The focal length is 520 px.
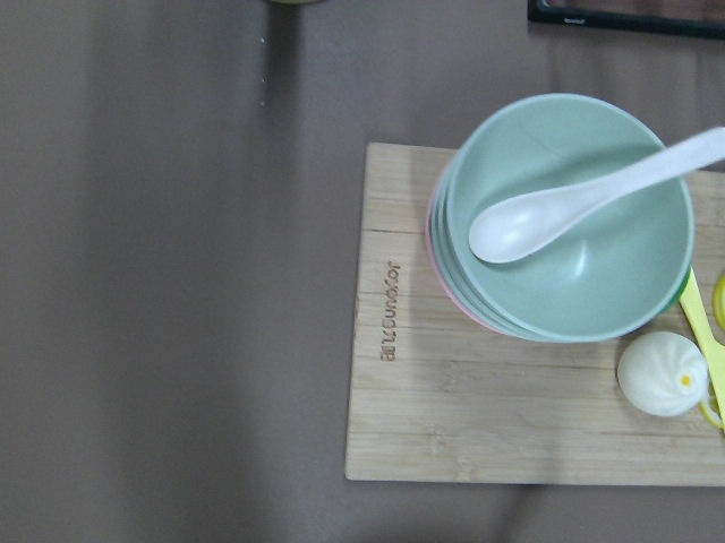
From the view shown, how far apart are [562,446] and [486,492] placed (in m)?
0.07

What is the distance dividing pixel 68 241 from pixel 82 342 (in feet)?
0.23

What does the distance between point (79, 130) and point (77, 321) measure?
13.4 centimetres

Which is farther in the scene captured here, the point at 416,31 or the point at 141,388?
the point at 416,31

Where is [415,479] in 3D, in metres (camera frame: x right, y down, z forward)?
(0.036, 0.147, 0.367)

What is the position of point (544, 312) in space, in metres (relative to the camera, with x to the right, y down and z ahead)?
(0.102, 0.024, 0.297)

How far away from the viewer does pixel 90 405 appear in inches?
14.28

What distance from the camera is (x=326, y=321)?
0.38 metres

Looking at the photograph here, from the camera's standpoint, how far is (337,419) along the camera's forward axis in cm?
37.8

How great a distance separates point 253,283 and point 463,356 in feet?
0.52

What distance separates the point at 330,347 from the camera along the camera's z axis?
14.91 inches

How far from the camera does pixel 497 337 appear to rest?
0.38m

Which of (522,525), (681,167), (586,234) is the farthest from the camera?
(522,525)

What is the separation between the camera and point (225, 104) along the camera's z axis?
375mm

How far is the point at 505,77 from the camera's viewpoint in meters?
0.40

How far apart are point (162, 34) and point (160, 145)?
80 millimetres

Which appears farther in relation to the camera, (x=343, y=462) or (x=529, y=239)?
(x=343, y=462)

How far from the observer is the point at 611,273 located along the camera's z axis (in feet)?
1.00

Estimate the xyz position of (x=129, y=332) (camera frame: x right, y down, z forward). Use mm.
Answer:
(-164, 44, 366)

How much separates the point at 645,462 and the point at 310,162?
32.9 cm

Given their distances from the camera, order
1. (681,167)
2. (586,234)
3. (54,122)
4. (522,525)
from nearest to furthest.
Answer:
(681,167) → (586,234) → (54,122) → (522,525)

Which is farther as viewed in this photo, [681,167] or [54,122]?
[54,122]

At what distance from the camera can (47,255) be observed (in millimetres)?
362
